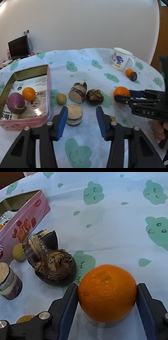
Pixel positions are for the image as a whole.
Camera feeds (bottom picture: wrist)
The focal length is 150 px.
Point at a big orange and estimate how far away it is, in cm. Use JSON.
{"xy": [107, 296], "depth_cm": 9.9}
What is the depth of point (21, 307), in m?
0.146
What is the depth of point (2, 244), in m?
0.189
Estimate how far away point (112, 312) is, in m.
0.099
